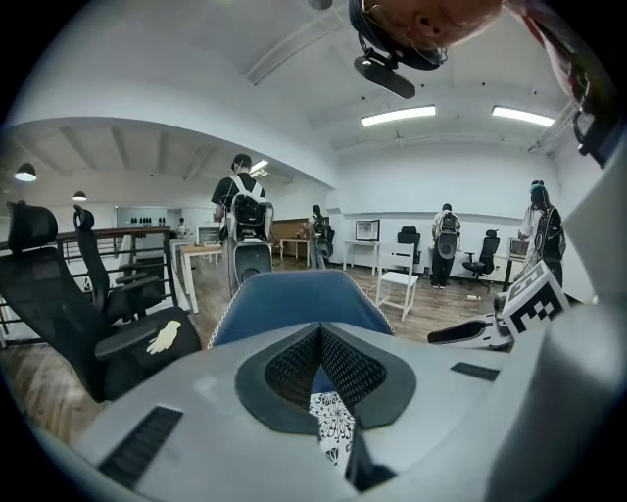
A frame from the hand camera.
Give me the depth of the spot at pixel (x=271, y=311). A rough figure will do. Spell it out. One foot
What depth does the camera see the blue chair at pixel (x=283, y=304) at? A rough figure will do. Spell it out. One foot
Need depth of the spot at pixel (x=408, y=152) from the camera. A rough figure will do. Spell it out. Nine feet
